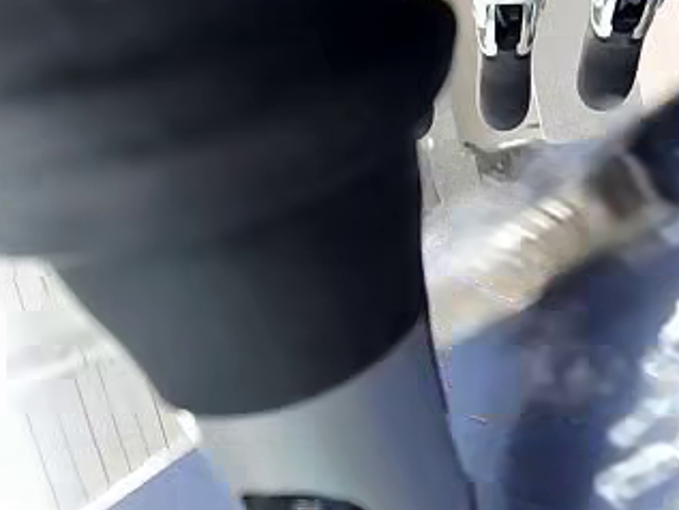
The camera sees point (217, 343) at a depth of 2.8 in.
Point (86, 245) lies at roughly 2.7 in from the camera.
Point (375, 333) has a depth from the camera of 3.1 in.
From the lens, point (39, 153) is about 2.7 in away.
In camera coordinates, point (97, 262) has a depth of 2.7 in.
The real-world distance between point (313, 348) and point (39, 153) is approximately 1.3 in.
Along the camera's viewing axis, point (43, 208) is 2.7 in out.
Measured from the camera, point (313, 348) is 2.9 in away.
